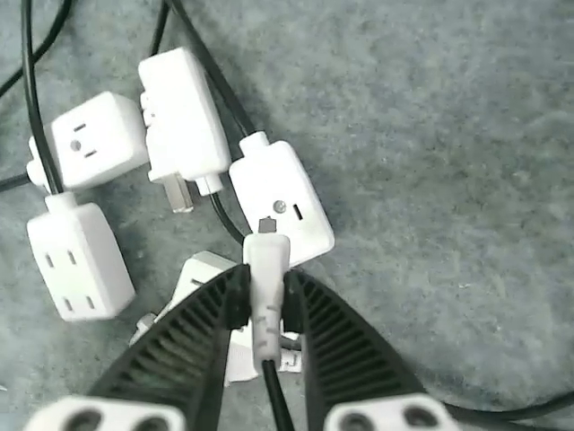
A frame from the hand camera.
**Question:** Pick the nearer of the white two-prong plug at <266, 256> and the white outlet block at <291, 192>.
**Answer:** the white two-prong plug

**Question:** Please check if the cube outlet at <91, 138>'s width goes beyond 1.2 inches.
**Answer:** yes

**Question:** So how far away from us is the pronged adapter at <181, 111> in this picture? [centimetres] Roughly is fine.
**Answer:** 17 centimetres

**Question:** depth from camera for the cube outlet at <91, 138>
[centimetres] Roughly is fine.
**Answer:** 18 centimetres

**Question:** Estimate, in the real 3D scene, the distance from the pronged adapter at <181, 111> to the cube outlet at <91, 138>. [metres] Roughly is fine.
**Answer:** 0.05 metres

